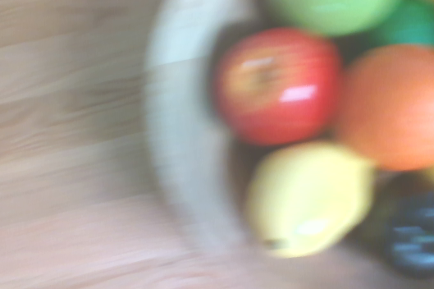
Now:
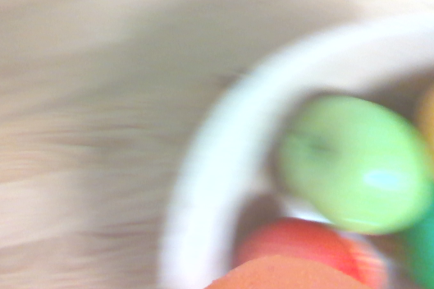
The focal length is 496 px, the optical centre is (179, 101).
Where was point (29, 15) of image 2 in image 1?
out of view
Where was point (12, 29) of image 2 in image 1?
out of view
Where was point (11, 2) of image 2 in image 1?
out of view
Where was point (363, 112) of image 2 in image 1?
out of view
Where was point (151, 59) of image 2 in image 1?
out of view
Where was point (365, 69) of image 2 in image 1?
out of view
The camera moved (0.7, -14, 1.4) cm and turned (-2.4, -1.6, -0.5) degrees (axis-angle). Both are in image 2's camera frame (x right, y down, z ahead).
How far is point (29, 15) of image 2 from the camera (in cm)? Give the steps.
In image 1: out of view, so can't triangulate
Depth ≈ 44.4 cm
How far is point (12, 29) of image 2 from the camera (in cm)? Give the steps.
In image 1: out of view, so can't triangulate
Depth ≈ 44.3 cm
